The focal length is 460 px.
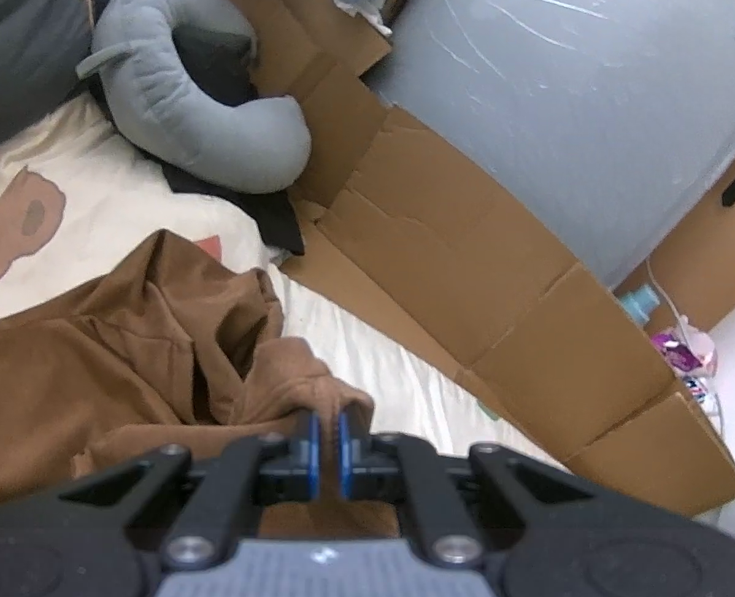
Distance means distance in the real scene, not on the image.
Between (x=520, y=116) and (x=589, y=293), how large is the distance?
9.34 inches

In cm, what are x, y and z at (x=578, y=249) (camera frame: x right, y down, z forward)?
(28.0, -6.3, 55.2)

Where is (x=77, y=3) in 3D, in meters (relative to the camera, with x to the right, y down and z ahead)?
(-0.279, -0.290, 0.306)

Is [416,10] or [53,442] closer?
[53,442]

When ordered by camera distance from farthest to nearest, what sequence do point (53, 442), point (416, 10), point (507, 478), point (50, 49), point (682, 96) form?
1. point (416, 10)
2. point (682, 96)
3. point (50, 49)
4. point (53, 442)
5. point (507, 478)

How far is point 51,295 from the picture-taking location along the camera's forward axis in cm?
30.8

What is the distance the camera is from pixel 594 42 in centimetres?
44.1

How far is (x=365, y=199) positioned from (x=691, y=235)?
0.610m

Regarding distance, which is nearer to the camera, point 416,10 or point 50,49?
point 50,49

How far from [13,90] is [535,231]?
0.598m

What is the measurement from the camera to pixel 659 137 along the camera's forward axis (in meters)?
0.455

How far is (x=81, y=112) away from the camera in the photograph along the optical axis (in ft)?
1.218

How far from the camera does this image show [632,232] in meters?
0.517

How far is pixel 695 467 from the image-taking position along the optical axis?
0.481 metres

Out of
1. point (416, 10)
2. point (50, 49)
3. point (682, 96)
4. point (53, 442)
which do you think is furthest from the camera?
point (416, 10)

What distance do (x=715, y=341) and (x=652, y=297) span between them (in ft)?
1.014

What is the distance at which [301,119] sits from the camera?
52.3 centimetres

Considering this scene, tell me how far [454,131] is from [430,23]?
0.502ft

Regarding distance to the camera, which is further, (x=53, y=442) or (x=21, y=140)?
(x=21, y=140)

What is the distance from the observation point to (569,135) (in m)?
0.501

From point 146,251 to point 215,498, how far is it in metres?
0.320

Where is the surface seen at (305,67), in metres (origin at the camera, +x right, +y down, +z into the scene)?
(-0.079, -0.310, 0.550)

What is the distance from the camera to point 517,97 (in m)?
0.509
